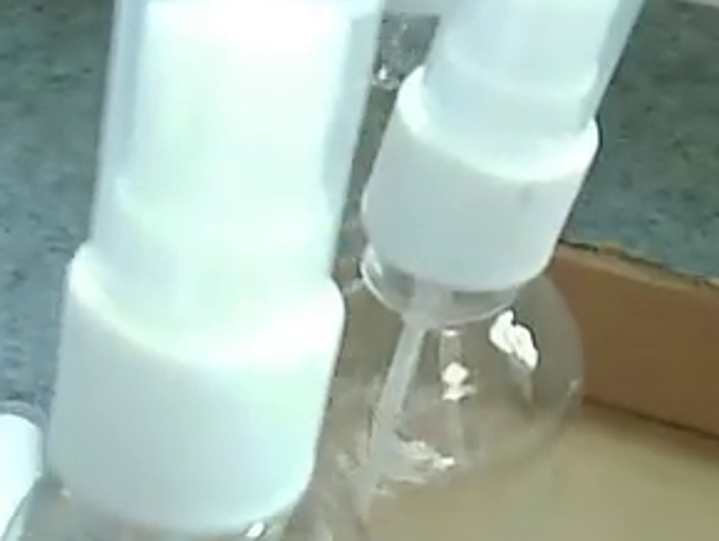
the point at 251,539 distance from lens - 9 cm
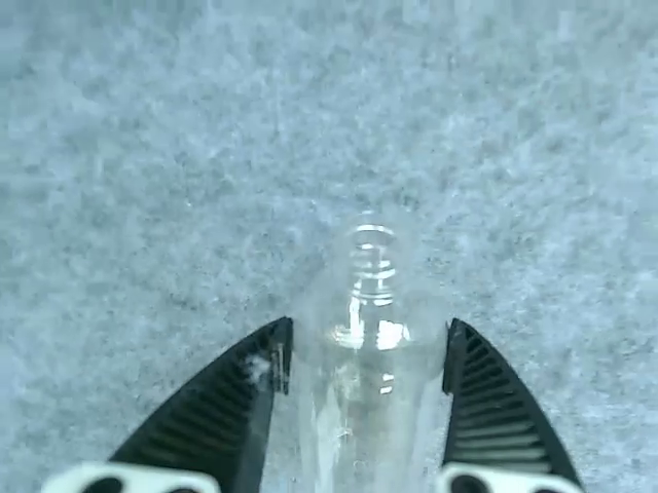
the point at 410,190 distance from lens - 14 cm
